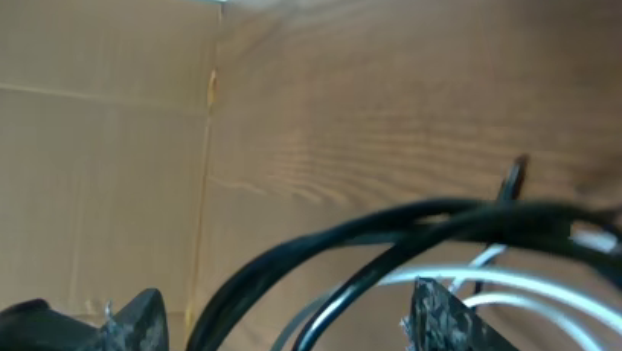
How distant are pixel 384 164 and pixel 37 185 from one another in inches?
25.39

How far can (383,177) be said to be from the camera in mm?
453

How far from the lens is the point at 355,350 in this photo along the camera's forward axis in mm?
468

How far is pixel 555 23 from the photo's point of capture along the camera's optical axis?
312 millimetres

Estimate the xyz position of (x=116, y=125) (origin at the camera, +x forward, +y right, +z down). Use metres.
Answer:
(0.870, -0.353, -0.090)

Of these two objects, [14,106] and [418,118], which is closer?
[418,118]

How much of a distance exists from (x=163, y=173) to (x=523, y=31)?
0.720m

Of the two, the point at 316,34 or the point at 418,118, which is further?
the point at 316,34

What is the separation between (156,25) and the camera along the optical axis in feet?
2.935

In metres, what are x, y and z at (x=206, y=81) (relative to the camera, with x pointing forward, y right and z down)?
(0.945, -0.204, -0.183)

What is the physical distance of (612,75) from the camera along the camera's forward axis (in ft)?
0.921

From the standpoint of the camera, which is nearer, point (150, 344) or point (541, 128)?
point (150, 344)

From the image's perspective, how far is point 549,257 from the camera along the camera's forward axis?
12.01 inches

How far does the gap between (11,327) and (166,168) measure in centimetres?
79.3

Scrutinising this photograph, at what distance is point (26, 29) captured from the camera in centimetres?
79.4

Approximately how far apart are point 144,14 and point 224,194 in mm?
372

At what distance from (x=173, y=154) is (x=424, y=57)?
0.621 metres

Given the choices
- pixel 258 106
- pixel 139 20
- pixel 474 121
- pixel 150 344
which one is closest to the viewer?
pixel 150 344

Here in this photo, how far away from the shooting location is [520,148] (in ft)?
1.080

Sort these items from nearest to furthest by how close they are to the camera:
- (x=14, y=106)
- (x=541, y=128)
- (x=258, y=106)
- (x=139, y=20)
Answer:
(x=541, y=128)
(x=258, y=106)
(x=14, y=106)
(x=139, y=20)

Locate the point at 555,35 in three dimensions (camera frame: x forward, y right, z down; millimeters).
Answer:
(312, 150, -86)

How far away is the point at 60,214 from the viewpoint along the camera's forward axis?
83.2 cm

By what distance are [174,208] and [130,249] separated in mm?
109
